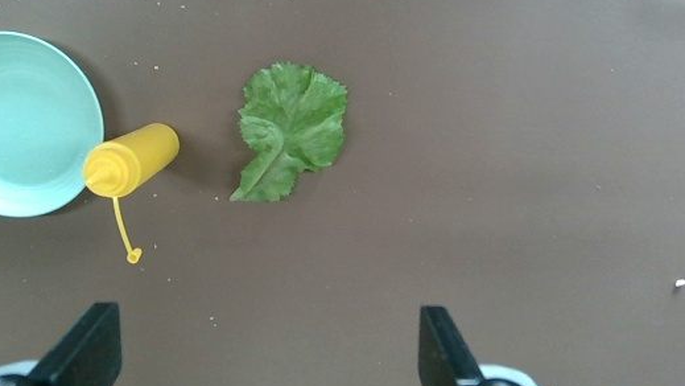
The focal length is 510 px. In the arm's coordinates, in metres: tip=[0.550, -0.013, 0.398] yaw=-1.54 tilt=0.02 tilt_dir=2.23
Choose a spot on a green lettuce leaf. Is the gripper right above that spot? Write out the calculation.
Green lettuce leaf: pixel (292, 115)
Going straight down, the gripper lands at: (301, 141)
Gap right in the picture: about -0.009 m
Gap up in the picture: about 0.027 m
Picture right, in the arm's axes = (cos(yaw), sin(yaw)) = (cos(-1.54), sin(-1.54)) = (0.031, -1.000)
Picture up, in the arm's axes = (-sin(yaw), cos(yaw)) = (1.000, 0.031)
Move = gap right * picture right + gap up * picture up = -0.009 * (0.031, -1.000) + 0.027 * (1.000, 0.031) = (0.027, 0.010) m
Goal = tip + move = (0.550, -0.013) + (0.027, 0.010) = (0.577, -0.003) m
Distance to move = sqrt(0.027^2 + 0.010^2) = 0.029 m
Lined up (within 0.02 m)? 0.029 >= 0.02, so no
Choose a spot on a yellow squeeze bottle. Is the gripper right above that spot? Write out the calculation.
Yellow squeeze bottle: pixel (122, 163)
Going straight down, the gripper lands at: (301, 141)
Gap right in the picture: about -0.142 m
Gap up in the picture: about 0.004 m
Picture right, in the arm's axes = (cos(yaw), sin(yaw)) = (cos(-1.54), sin(-1.54)) = (0.031, -1.000)
Picture up, in the arm's axes = (-sin(yaw), cos(yaw)) = (1.000, 0.031)
Move = gap right * picture right + gap up * picture up = -0.142 * (0.031, -1.000) + 0.004 * (1.000, 0.031) = (0.000, 0.142) m
Goal = tip + move = (0.550, -0.013) + (0.000, 0.142) = (0.550, 0.129) m
Distance to move = sqrt(0.000^2 + 0.142^2) = 0.142 m
Lined up (within 0.02 m)? 0.142 >= 0.02, so no
